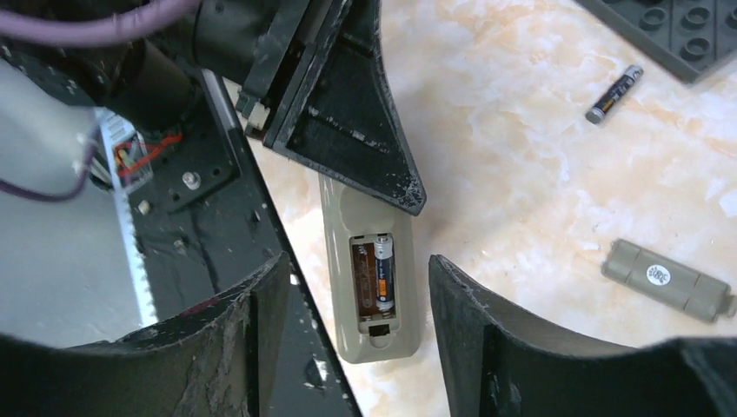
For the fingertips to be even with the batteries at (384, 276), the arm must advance 1 inch.
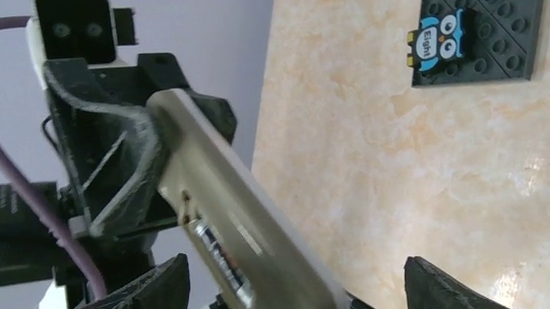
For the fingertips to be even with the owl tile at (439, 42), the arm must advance 12 inches.
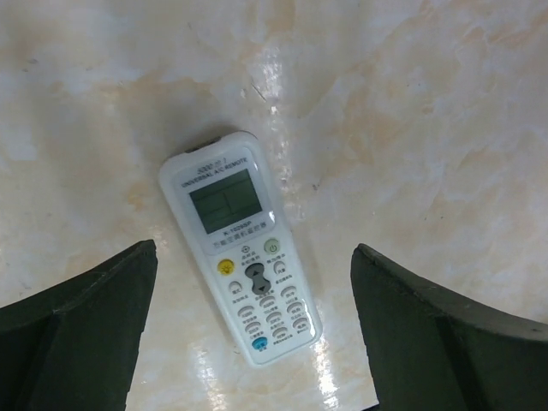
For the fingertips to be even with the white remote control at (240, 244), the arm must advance 1 inch.
